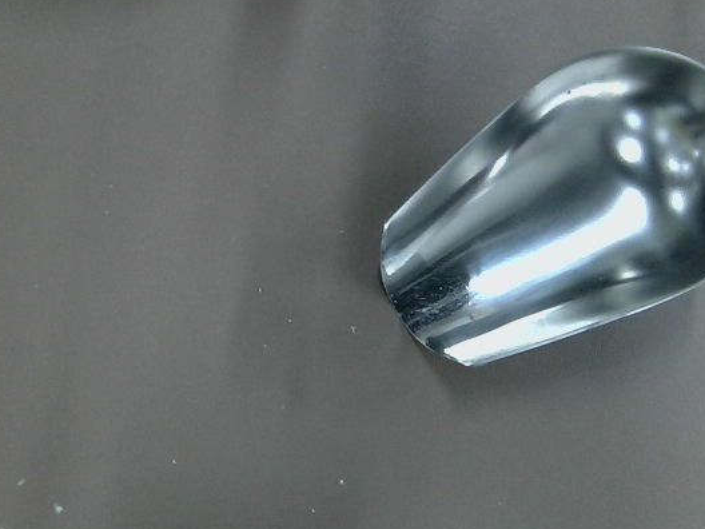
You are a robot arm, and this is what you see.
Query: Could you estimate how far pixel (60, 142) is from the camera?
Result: 28.0 centimeters
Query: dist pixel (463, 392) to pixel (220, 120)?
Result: 16.1 centimeters
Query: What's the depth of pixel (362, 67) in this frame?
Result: 28.4 centimeters
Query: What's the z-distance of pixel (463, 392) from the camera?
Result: 26.1 centimeters
